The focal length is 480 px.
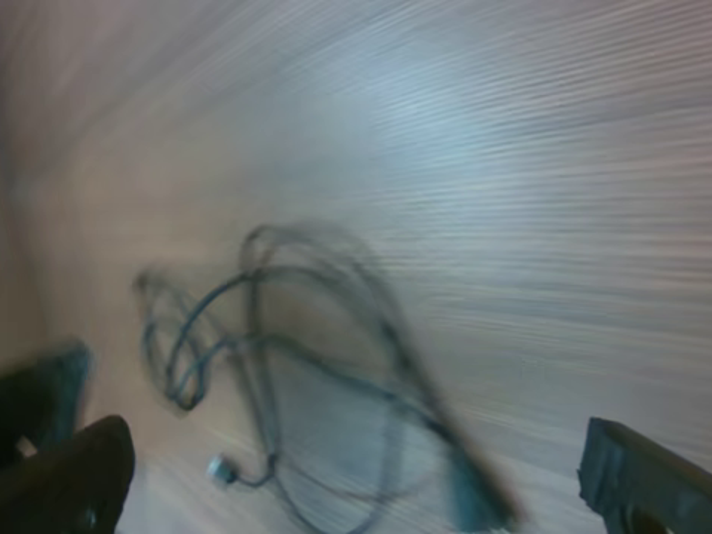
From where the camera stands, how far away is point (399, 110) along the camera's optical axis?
206 mm

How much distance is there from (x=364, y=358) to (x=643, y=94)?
17.1cm

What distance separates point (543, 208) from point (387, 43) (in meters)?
0.097

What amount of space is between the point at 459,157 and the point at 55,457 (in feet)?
0.537

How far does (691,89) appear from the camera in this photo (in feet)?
0.442

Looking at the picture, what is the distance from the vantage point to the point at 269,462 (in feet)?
1.133

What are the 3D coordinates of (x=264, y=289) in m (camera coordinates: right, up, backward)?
(-0.057, -0.015, -0.306)

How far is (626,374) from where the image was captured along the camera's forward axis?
0.533 ft

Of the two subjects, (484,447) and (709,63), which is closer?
(709,63)

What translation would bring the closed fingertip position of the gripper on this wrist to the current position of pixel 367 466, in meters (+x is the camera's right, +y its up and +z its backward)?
(0.005, -0.078, -0.175)

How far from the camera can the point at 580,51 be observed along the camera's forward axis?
153 millimetres

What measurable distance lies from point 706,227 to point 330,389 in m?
0.202

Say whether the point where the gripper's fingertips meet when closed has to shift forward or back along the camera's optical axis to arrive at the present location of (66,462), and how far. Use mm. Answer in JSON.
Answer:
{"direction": "back", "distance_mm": 21}

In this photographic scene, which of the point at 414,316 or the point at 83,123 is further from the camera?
the point at 83,123

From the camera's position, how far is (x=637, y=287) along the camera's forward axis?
155 mm

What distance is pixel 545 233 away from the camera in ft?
0.568

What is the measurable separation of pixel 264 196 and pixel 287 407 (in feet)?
0.448

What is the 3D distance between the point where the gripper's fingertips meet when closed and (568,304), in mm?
110

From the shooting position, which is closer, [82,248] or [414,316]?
[414,316]

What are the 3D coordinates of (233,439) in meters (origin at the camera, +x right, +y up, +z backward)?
(-0.095, -0.135, -0.378)

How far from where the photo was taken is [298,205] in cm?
26.6

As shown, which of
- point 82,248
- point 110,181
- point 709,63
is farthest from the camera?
point 82,248

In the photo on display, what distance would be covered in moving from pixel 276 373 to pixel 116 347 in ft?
0.992

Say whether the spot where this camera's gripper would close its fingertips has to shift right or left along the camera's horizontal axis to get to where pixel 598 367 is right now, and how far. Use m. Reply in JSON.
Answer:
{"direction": "right", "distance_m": 0.085}

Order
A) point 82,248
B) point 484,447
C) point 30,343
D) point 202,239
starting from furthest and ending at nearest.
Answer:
point 30,343 > point 82,248 > point 202,239 > point 484,447

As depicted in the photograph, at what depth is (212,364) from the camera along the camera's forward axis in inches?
14.80

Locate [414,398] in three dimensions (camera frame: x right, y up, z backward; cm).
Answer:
(2.9, -6.4, -23.5)
